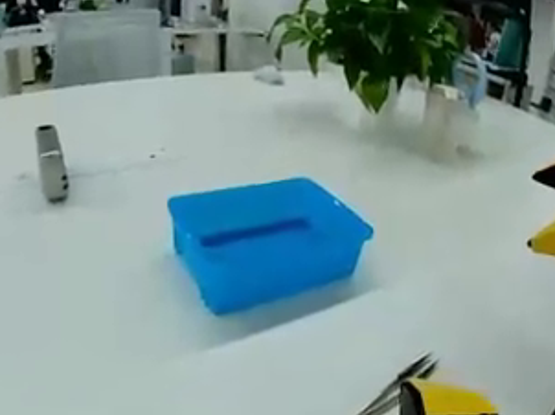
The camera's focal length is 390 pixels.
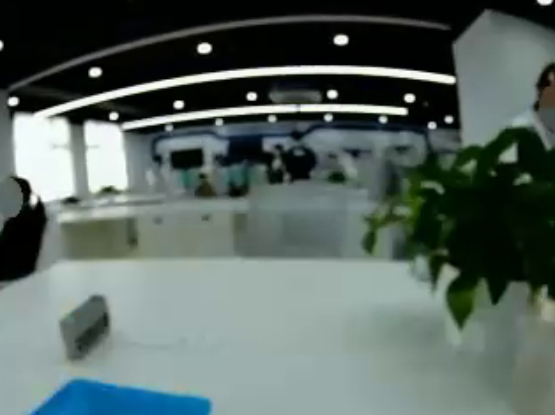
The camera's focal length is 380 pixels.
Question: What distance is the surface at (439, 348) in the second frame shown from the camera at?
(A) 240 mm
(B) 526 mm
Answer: B

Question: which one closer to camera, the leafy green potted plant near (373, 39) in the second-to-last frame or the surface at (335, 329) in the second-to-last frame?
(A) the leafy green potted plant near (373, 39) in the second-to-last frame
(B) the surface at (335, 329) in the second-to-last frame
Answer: B

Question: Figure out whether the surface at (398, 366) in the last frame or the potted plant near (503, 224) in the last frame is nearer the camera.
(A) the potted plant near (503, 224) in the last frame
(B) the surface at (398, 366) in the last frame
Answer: A

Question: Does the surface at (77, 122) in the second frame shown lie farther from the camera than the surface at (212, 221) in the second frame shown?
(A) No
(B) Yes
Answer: B

